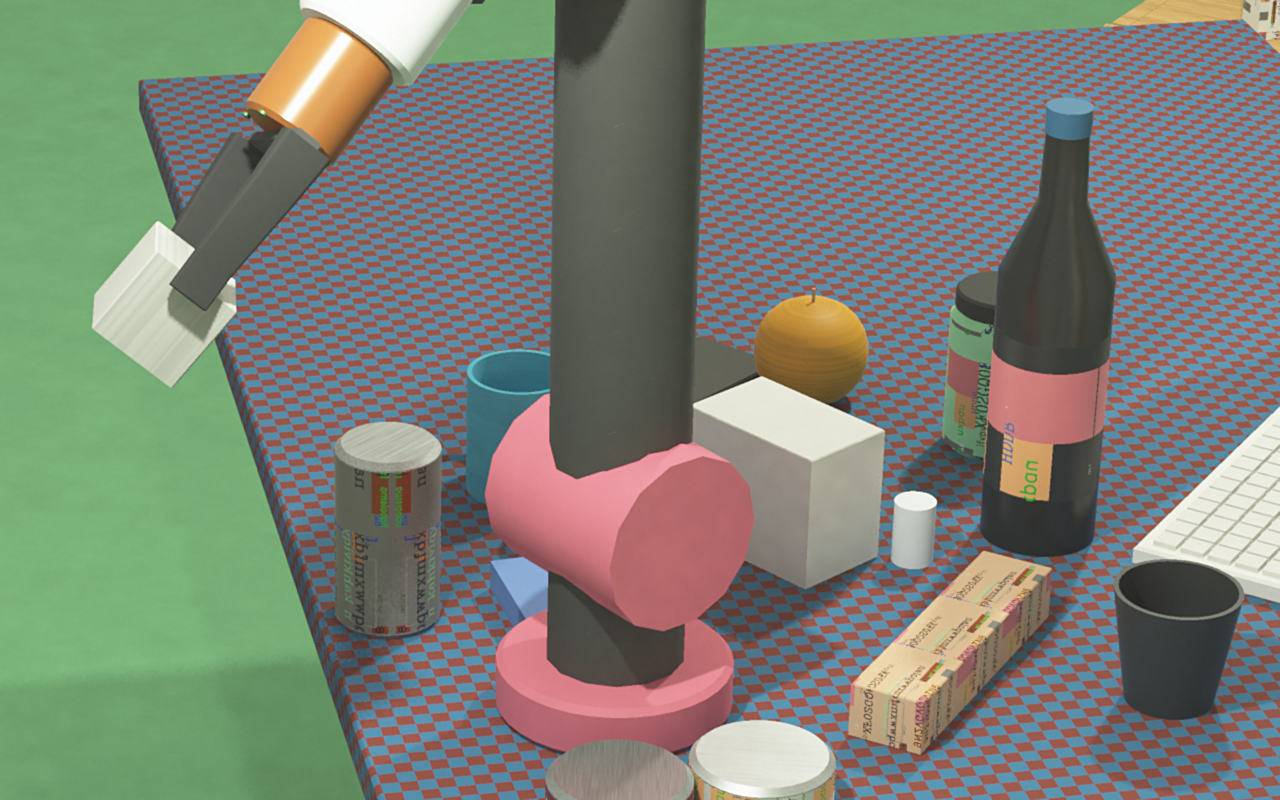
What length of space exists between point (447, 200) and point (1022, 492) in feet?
2.32

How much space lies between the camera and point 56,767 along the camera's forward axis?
3.76m

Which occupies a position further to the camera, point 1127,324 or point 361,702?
point 1127,324

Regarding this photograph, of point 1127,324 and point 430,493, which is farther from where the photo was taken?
point 1127,324

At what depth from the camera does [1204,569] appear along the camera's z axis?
2447mm

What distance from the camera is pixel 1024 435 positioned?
8.474 ft

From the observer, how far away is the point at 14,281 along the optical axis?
4.78 metres

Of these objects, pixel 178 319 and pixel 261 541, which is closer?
pixel 178 319

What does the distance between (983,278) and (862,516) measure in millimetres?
236

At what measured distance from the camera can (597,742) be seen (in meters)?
2.31

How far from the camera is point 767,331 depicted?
2.79m

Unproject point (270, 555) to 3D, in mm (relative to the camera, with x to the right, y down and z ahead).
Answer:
(-385, 162, 4158)

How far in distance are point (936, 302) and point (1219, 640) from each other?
0.64m

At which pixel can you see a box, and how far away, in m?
(799,477), 2.538 m

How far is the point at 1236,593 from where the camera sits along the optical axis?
242.3 centimetres

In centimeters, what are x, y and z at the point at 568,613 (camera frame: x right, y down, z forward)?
(-4.2, 12.6, 236.5)

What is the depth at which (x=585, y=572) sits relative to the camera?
7.614ft

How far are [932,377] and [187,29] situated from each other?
9.487 feet

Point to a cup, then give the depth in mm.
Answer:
(1174, 634), 2390 mm
